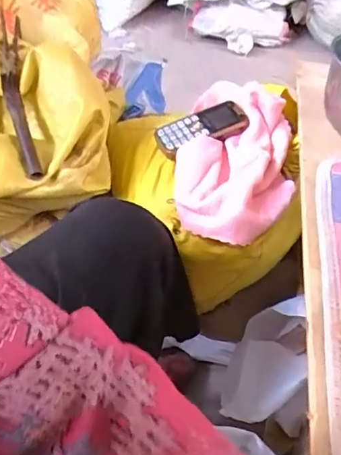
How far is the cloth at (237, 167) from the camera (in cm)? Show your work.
Opposite edges: (234, 83), (234, 246)
True span ~ 21.8 cm
Span in pixels = 246 - 83 = 163 px
Focal length ~ 480 px
Distance = focal length * true span / span in pixels = 480 * 21.8 / 163 = 64.2 cm
